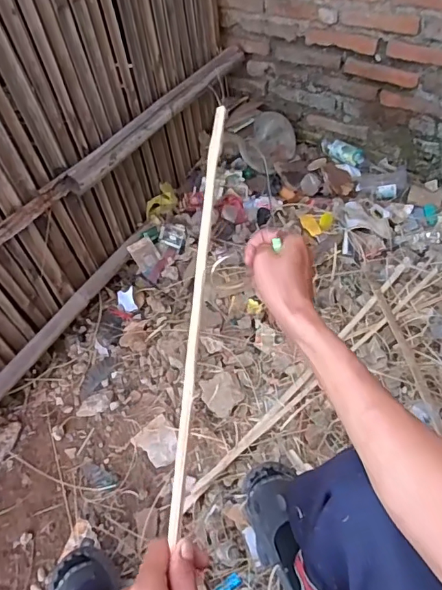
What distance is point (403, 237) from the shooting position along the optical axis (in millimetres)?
1384

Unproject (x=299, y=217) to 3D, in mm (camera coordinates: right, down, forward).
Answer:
(239, -237, 1426)

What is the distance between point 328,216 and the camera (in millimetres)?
1413

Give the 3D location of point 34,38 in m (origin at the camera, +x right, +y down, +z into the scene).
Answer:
(-0.384, -0.526, 0.955)

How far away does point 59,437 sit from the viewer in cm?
114.5

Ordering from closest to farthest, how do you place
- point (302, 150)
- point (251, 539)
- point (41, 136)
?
point (251, 539), point (41, 136), point (302, 150)

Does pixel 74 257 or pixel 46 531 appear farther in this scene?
pixel 74 257

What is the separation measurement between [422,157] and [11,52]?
1.185 metres

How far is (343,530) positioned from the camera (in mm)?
455

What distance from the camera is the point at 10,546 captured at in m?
1.000

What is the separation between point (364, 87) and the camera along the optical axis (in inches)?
56.22

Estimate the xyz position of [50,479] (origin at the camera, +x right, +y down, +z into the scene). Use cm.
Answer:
(-39.5, 42.8, 108.1)

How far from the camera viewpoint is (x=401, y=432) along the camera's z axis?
0.415 m

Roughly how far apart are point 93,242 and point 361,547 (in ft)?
3.532

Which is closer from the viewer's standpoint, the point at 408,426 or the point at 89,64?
the point at 408,426

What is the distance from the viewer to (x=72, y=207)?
47.09 inches

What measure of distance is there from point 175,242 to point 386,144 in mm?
752

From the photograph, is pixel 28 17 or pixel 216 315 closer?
pixel 28 17

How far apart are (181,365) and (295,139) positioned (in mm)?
932

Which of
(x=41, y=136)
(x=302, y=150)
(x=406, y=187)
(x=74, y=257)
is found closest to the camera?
(x=41, y=136)

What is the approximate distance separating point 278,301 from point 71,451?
83.4 centimetres

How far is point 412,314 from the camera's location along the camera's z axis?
1180 mm

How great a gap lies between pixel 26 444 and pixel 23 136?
28.63 inches
